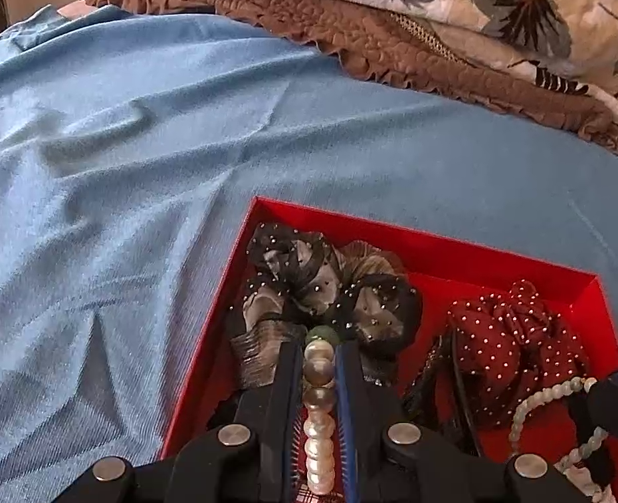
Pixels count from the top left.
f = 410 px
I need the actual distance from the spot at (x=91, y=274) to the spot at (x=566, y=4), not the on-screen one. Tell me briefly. approx 20.4 inches
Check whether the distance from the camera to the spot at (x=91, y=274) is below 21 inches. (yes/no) yes
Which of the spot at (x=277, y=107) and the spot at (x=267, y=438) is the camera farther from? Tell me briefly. Farther: the spot at (x=277, y=107)
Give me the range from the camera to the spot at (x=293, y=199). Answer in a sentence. The spot at (x=293, y=199) sits about 11.2 inches away.
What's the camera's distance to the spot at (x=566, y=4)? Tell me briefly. About 12.9 inches from the camera.
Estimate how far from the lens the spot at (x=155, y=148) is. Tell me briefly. Approximately 12.0 inches.
